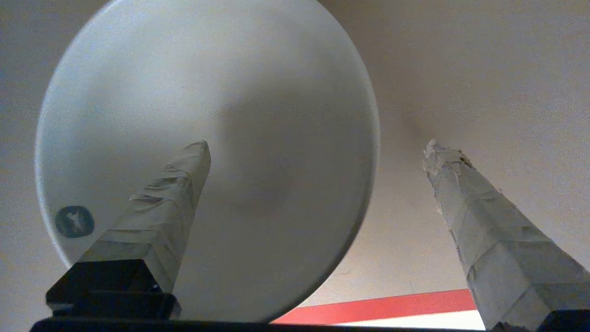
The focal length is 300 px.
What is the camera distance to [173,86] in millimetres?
125

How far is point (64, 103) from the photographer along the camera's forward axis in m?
0.10

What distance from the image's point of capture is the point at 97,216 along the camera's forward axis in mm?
111

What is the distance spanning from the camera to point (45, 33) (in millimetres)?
187

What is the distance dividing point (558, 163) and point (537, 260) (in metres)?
0.09

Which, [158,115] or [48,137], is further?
[158,115]

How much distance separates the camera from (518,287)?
0.208 feet

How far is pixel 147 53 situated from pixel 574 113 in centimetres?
17.5

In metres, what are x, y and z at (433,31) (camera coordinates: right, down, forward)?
(0.064, -0.064, 0.137)

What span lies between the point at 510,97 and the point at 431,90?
33 mm

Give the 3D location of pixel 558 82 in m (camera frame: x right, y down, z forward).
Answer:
(0.112, -0.037, 0.125)

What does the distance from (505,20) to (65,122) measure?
0.602 ft

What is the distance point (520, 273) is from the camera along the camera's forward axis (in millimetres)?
62

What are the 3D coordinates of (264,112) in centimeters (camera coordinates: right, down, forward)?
(-1.4, -2.5, 13.5)

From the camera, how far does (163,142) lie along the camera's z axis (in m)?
0.13

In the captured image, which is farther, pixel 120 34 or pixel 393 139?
pixel 393 139

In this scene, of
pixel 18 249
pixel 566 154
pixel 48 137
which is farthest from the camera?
pixel 18 249

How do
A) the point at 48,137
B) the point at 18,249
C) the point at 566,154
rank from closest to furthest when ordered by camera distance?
1. the point at 48,137
2. the point at 566,154
3. the point at 18,249

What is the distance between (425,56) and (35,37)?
0.773 feet

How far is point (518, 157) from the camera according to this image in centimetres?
12.7

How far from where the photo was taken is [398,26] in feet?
0.46

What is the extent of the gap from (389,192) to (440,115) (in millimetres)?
42

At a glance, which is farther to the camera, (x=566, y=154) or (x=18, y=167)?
(x=18, y=167)
